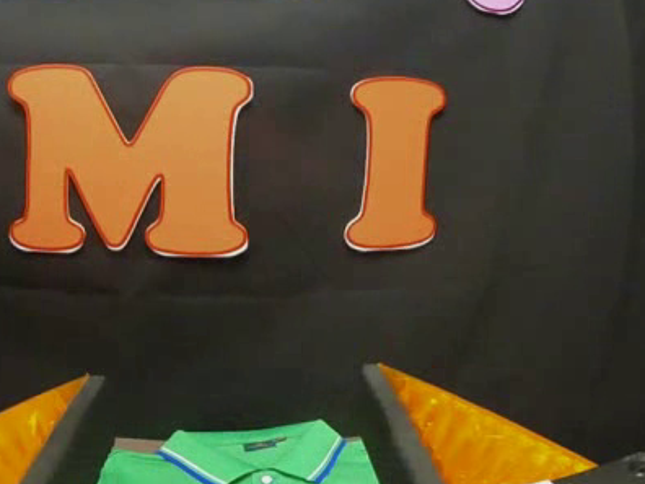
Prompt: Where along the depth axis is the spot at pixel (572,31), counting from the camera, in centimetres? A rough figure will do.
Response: 88 cm

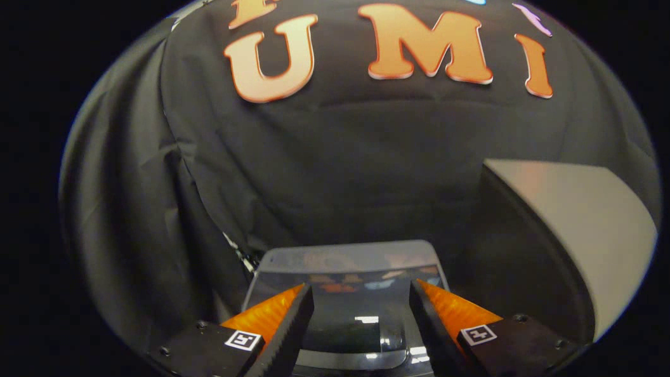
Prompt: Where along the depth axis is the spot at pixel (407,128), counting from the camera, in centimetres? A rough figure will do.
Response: 43 cm

